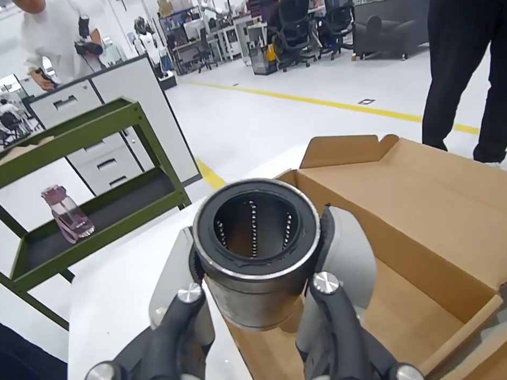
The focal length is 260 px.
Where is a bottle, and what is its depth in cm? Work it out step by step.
Pixel: (74, 225)
Edges: (55, 219), (78, 206)
Size in the image = sqrt((78 - 55)**2 + (219 - 206)**2) = 26 px
Real size ~ 9.2 cm
Distance = focal length * real size / size in the image = 260 * 9.2 / 26 = 92.0 cm
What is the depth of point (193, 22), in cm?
473.2
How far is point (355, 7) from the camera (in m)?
2.686
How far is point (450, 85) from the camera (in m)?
0.934
